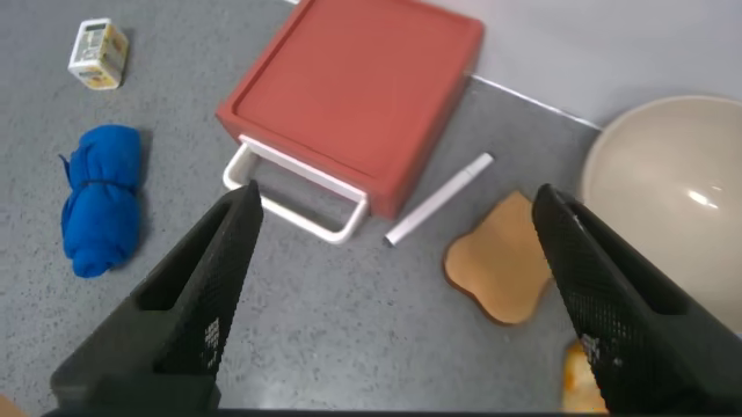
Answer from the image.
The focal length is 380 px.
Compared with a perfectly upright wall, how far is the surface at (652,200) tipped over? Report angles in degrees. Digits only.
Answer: 74
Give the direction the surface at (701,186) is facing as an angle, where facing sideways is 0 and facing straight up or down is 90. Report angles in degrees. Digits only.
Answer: 45
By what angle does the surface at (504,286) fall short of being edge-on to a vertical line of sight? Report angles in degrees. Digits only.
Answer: 89
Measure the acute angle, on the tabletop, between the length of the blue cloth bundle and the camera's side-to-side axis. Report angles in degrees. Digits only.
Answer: 82
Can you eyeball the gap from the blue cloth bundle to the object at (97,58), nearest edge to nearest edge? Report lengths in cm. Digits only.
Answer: 8.9
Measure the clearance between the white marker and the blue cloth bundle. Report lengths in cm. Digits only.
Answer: 26.4
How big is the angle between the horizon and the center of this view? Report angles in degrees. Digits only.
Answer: 70
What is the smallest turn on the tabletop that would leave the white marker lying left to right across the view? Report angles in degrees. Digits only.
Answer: 40
